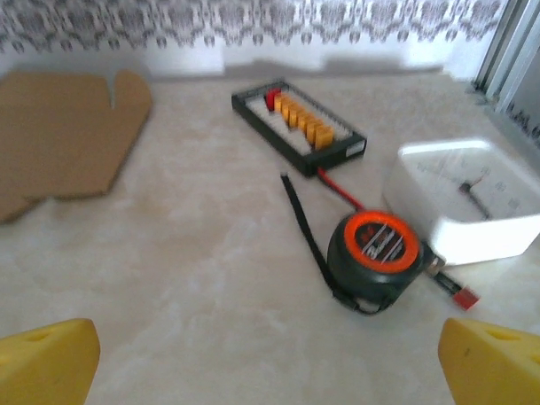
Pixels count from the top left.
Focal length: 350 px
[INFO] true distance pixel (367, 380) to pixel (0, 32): 54 centimeters
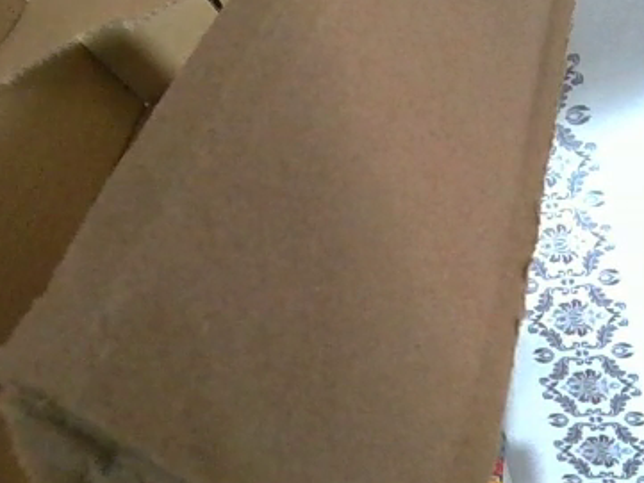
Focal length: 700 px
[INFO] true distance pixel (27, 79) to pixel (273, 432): 18 centimeters
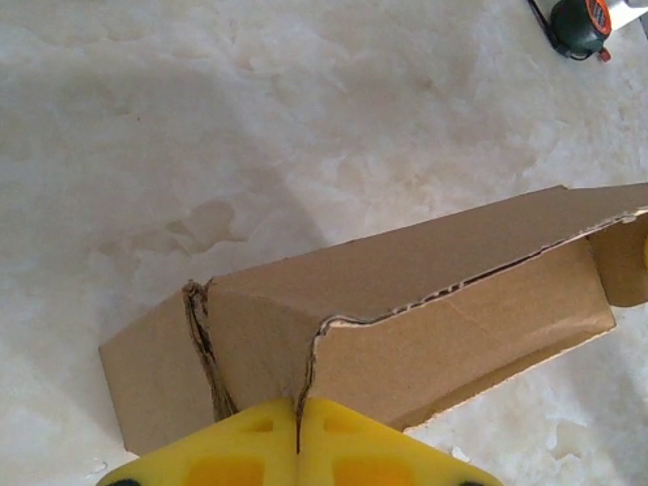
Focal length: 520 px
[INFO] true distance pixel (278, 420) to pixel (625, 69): 63 centimeters
